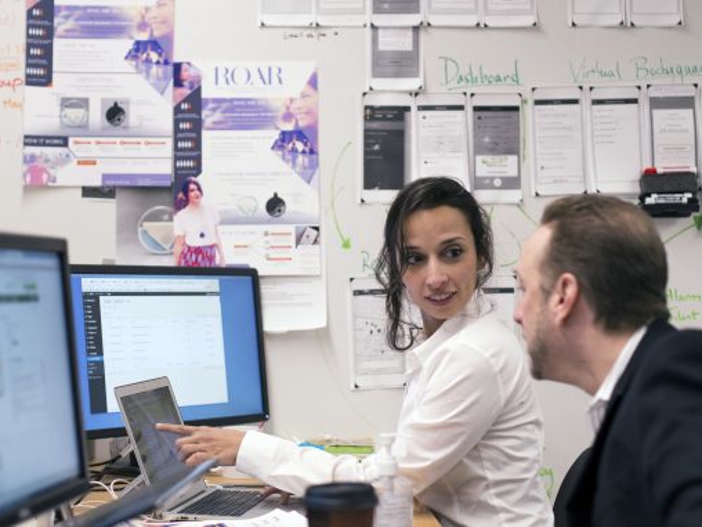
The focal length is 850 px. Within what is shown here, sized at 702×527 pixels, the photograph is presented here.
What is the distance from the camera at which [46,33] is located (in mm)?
2274

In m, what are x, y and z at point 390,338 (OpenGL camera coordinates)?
(0.10, -0.19, -2.17)

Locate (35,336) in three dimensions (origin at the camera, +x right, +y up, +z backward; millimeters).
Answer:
(-390, -91, -1042)

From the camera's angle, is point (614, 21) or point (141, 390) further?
point (614, 21)

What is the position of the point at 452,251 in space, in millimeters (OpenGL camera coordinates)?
(216, 26, -1815)

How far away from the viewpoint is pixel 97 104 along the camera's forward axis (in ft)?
7.48

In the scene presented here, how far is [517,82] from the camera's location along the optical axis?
237 centimetres

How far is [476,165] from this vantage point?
7.70ft

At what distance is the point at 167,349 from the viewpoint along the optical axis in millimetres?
2057

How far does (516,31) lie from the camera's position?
2.37 metres

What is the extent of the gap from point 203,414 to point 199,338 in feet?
0.62

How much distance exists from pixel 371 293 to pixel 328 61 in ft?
2.12

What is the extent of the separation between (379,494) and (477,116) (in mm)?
1348

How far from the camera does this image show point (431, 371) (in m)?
1.65

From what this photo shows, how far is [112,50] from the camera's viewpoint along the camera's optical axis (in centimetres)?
229

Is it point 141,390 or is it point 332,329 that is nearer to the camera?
point 141,390

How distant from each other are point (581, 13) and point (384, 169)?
2.30 ft

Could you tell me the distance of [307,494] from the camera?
1055mm

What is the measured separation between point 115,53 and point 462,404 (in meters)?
1.38

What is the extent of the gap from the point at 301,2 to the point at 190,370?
1037 millimetres

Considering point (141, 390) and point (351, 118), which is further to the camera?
point (351, 118)
